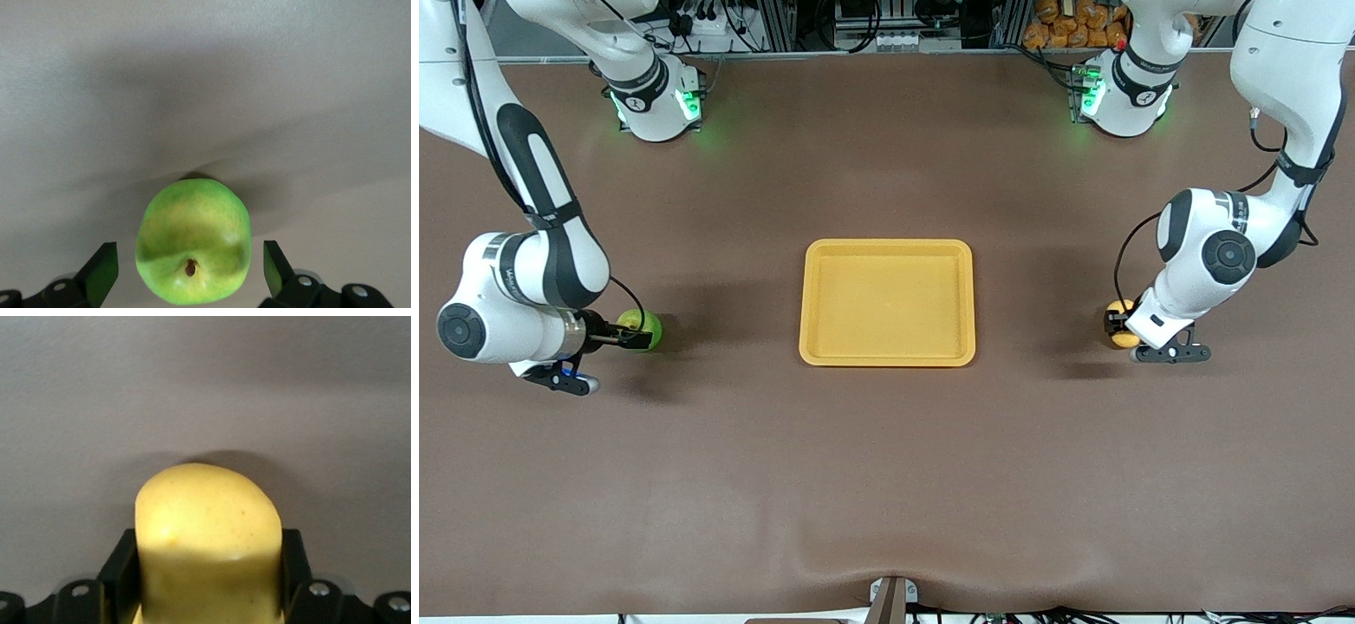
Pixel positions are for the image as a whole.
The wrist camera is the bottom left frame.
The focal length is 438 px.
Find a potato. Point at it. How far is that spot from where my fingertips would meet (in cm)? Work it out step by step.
Where the fingertips would meet: at (212, 571), depth ≈ 16.4 cm
Potato: at (205, 550), depth ≈ 12.9 cm
Ahead = object depth − fingertip depth = 12.9 − 16.4 = -3.5 cm
Right of the fingertips ≈ 0.0 cm
Down from the fingertips ≈ -2.0 cm
Straight-line distance = √(ahead² + right² + down²) = √((-3.5)² + 0.0² + (-2.0)²) = 4.0 cm
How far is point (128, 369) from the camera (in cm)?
15.6
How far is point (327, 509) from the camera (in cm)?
16.4
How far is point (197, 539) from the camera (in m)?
0.13
